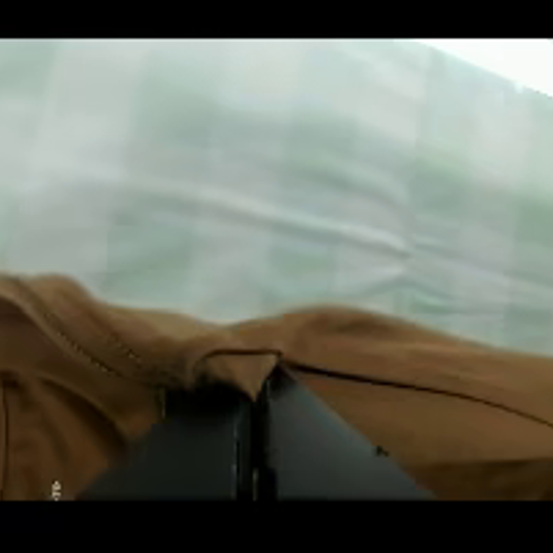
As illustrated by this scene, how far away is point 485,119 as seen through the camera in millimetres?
383

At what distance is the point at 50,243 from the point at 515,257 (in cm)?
25.9

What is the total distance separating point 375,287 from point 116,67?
0.166 meters

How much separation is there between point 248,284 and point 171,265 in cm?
3.9

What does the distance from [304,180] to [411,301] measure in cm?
8.7

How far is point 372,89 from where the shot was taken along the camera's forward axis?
35.3 centimetres

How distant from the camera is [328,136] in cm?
34.0

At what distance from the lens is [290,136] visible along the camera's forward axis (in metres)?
0.330

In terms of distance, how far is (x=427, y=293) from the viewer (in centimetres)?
35.9

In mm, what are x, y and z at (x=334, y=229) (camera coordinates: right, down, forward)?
(29, -24, 338)

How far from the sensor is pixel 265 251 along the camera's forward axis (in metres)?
0.321

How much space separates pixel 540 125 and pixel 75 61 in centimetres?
27.1

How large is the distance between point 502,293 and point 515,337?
28mm

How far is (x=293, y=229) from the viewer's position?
1.075 feet

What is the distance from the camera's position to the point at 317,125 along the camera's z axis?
337mm

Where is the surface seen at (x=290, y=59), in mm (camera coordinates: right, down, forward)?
(7, -110, 334)

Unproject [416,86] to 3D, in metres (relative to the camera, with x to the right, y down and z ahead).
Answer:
(0.077, -0.104, 0.364)

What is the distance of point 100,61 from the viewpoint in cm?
29.4
